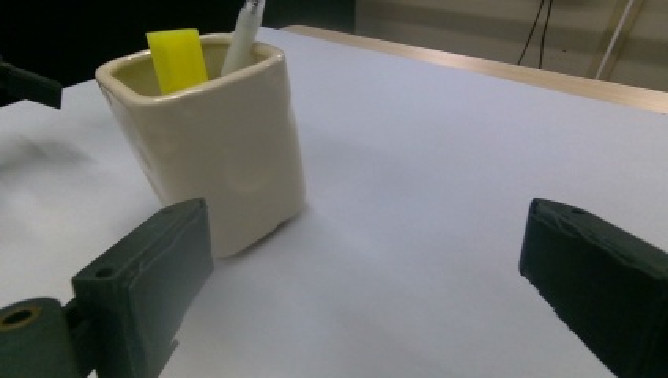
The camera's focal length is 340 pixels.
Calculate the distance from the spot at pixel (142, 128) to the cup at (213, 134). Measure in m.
0.029 m
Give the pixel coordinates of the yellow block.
(178, 54)
